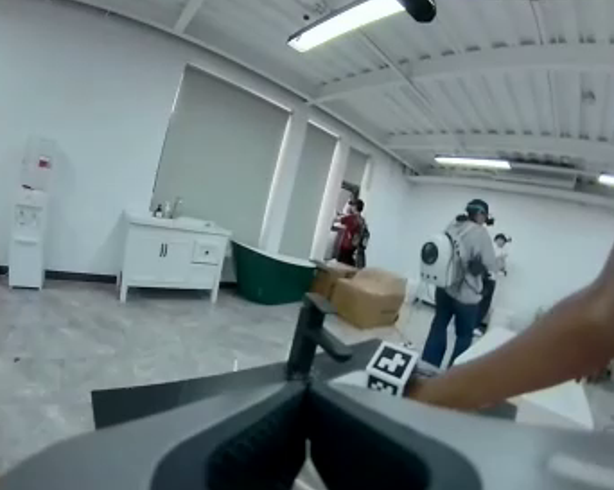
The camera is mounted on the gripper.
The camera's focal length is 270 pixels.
[INFO] estimated depth of the spot at pixel 236,237: 355 cm.
[INFO] proximity winner the spot at pixel 167,63 vs the spot at pixel 52,302: The spot at pixel 52,302.
[INFO] distance to the spot at pixel 421,205 minus distance to the spot at pixel 192,234: 258 cm.
[INFO] the spot at pixel 239,309 distance from lens: 284 cm.
[INFO] estimated depth of the spot at pixel 412,162: 475 cm.
